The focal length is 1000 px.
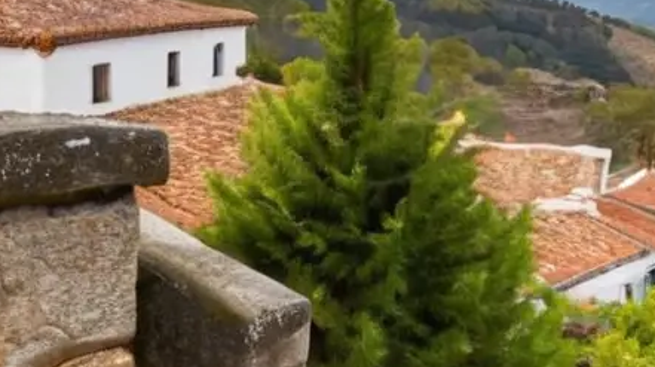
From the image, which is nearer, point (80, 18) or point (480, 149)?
point (480, 149)

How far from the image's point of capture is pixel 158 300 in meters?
2.09

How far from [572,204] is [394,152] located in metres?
12.9

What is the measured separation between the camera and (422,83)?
19.1 feet

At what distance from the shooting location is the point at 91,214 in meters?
1.82

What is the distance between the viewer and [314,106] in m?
5.27

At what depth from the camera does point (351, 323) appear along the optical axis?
489cm

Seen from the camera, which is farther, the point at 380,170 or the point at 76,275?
the point at 380,170

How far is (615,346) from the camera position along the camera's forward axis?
7520 millimetres

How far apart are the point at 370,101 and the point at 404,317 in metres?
1.11

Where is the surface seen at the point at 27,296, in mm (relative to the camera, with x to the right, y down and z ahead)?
(-537, 203, 1760)

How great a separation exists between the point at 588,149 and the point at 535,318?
53.9ft

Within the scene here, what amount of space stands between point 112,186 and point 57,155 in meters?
0.13

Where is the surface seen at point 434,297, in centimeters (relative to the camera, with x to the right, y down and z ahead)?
(53, 57, 512)

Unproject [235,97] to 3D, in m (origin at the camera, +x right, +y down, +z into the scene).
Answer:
(-2.01, -1.88, 21.63)

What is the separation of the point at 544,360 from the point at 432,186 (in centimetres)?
107

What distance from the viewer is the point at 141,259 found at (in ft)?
6.99

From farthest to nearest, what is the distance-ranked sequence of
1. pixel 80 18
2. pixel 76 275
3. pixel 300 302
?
pixel 80 18 > pixel 300 302 > pixel 76 275

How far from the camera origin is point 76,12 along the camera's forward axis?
1836 centimetres

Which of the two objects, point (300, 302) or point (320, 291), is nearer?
point (300, 302)

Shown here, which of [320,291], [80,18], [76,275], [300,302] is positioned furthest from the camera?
[80,18]

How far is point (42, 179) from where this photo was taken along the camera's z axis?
1716 millimetres

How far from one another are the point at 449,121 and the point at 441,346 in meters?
1.27
